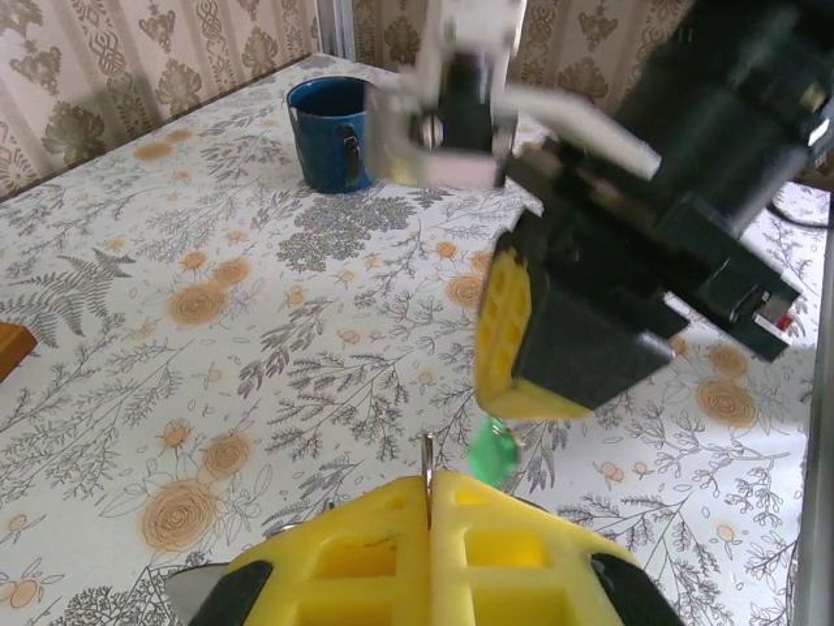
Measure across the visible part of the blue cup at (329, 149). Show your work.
Physical span ≈ 11.4 cm
Opposite edges: (326, 77), (332, 192)
Apparent span = √((332 - 326)² + (192 - 77)²) = 115 px
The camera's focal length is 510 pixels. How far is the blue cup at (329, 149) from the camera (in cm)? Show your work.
Depth = focal length · physical span / apparent span = 510 · 11.4 / 115 = 50.6 cm
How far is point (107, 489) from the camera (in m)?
0.299
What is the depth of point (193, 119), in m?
0.622
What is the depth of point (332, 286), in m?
0.423
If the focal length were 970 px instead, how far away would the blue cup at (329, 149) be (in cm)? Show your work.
Depth = focal length · physical span / apparent span = 970 · 11.4 / 115 = 96.2 cm
